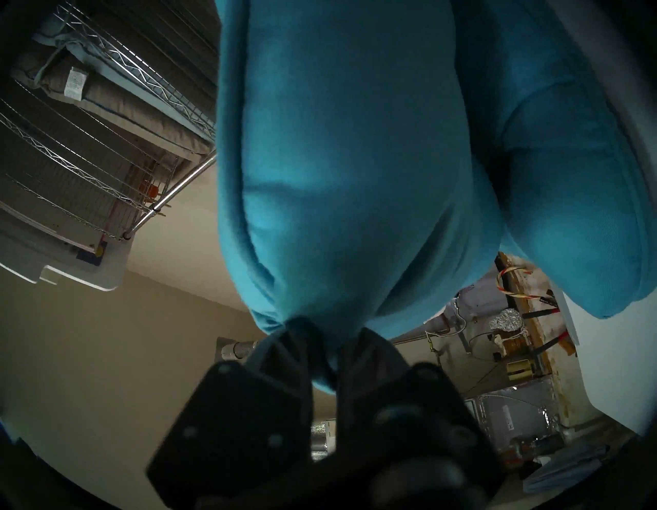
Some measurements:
### In terms of depth, which comes first from the camera: pixel 206,302 or pixel 502,298?
Between pixel 206,302 and pixel 502,298, the lens is nearest to pixel 502,298.

### Relative to the camera, is pixel 210,330 farther off than pixel 125,365? (yes/no)
Yes

### Estimate the camera's range to pixel 180,313.
From the lens, pixel 180,313 is about 2.24 m away.

